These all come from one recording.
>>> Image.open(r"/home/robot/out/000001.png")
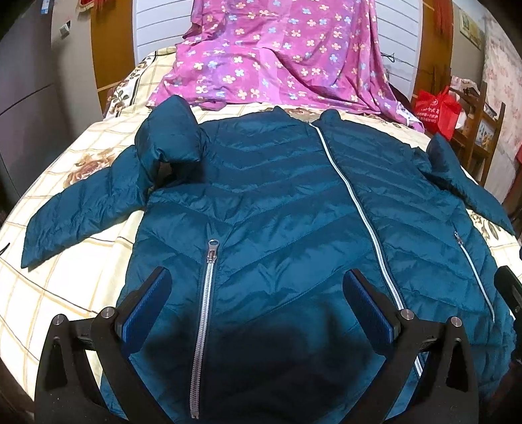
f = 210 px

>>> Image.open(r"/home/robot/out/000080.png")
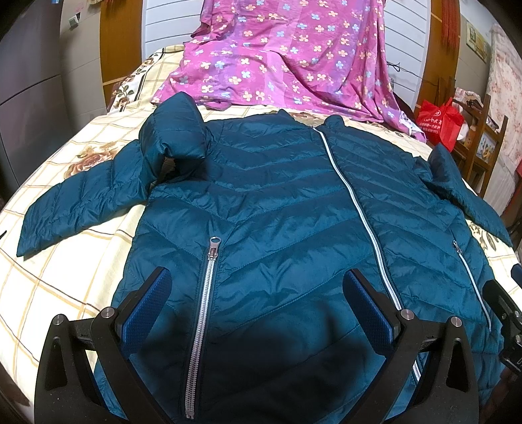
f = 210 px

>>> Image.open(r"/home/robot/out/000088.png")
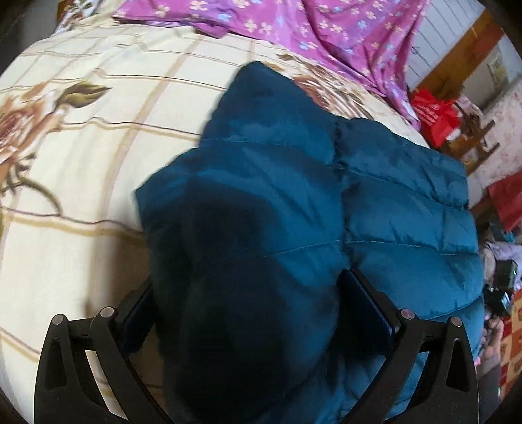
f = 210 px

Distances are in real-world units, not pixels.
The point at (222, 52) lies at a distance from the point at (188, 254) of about 14in.
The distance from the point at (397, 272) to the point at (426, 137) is 50in.
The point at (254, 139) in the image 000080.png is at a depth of 15in.
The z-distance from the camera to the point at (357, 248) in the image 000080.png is 8in.
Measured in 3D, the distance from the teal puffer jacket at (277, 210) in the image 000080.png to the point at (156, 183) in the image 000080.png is 6in.
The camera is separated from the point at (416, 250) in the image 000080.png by 8in.
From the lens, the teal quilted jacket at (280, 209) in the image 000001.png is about 9in away.
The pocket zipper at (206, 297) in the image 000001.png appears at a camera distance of 6in.
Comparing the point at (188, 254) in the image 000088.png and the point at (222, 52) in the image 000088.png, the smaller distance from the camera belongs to the point at (188, 254) in the image 000088.png.
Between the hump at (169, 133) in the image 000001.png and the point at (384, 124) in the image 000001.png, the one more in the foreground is the hump at (169, 133) in the image 000001.png.
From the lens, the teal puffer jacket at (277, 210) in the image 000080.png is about 9in away.
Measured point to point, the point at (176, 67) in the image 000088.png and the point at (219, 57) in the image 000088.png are 3in apart.
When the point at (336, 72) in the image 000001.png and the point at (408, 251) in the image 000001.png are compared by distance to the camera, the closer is the point at (408, 251) in the image 000001.png.
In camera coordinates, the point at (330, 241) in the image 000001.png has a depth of 8in.
